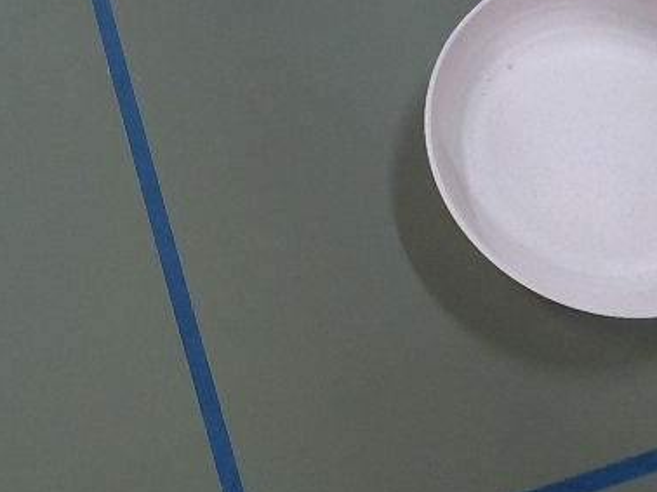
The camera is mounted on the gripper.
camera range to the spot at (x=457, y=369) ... 41.9 centimetres
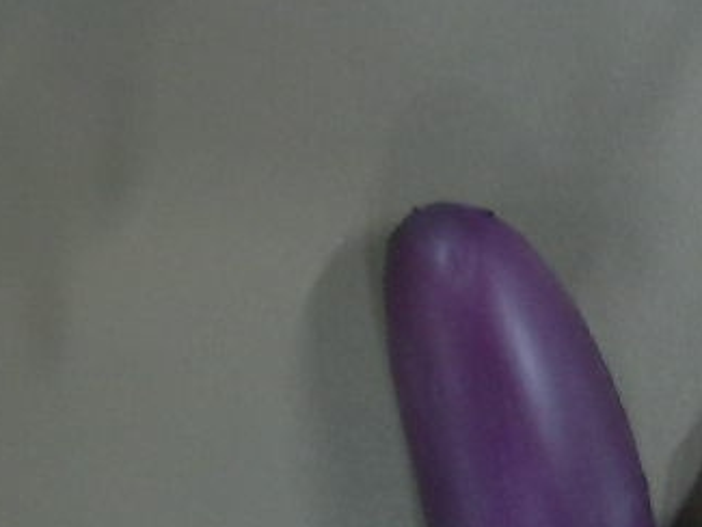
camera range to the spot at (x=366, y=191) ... 21.0 centimetres
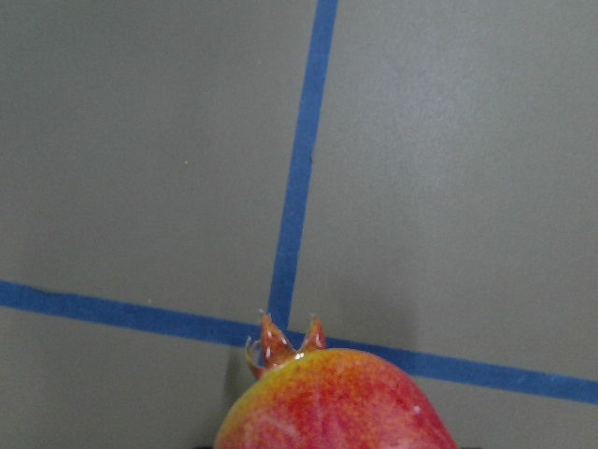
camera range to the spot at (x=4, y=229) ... 18.2 centimetres
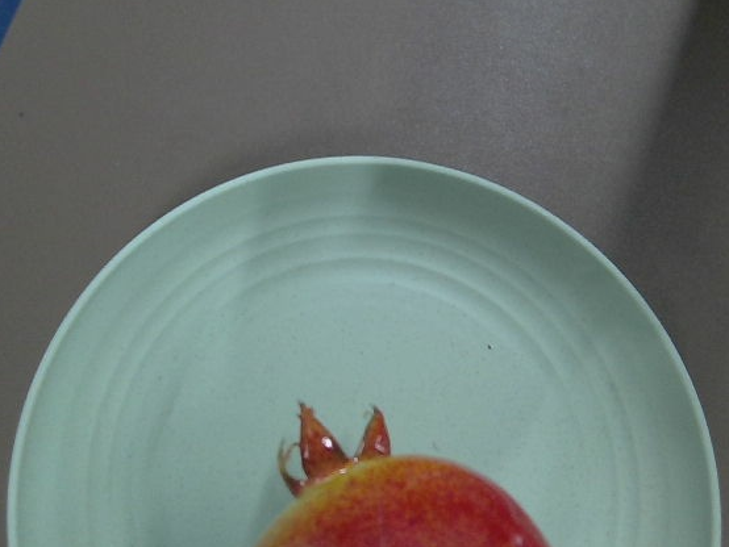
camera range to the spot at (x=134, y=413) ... 21.7 centimetres
